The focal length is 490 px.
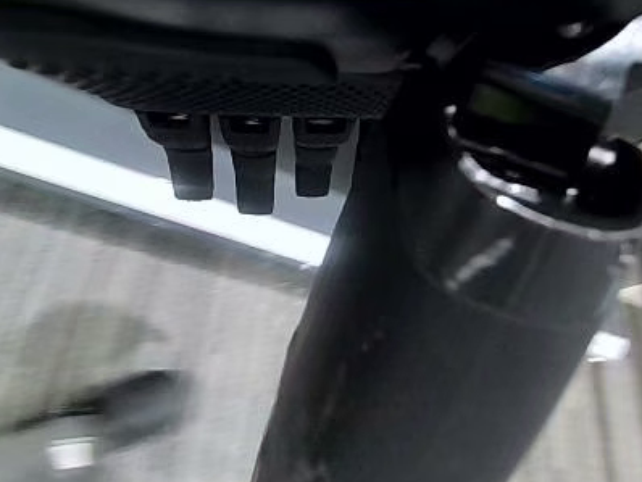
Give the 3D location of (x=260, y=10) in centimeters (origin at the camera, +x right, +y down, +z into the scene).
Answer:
(-0.7, -2.7, 5.5)

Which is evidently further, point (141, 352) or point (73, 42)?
point (141, 352)

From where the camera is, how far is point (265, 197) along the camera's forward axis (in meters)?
0.19

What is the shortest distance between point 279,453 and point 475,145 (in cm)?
7.6

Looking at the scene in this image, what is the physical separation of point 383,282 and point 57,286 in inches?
23.86

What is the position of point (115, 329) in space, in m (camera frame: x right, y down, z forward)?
(-0.252, 0.108, 0.599)

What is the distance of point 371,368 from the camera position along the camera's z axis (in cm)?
8.1

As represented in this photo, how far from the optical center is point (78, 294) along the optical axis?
0.59 metres

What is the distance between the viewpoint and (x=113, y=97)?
0.08 m

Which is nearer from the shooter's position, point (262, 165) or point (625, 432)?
point (262, 165)

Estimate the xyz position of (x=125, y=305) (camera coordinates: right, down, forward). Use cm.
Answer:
(-24.6, 8.0, 61.0)

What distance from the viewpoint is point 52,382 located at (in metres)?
0.56

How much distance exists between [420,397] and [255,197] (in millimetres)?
122

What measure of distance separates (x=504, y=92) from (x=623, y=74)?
16mm

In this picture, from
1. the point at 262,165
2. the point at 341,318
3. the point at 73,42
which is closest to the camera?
the point at 73,42

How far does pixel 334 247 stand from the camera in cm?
8.8

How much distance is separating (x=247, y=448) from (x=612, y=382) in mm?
710

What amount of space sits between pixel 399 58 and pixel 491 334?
0.04m

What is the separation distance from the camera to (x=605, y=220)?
6.4cm

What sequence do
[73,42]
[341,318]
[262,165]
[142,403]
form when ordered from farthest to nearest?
1. [142,403]
2. [262,165]
3. [341,318]
4. [73,42]

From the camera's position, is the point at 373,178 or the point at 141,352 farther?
the point at 141,352

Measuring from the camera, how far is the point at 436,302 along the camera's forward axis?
0.229 ft

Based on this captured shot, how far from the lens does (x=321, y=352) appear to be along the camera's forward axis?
0.294ft
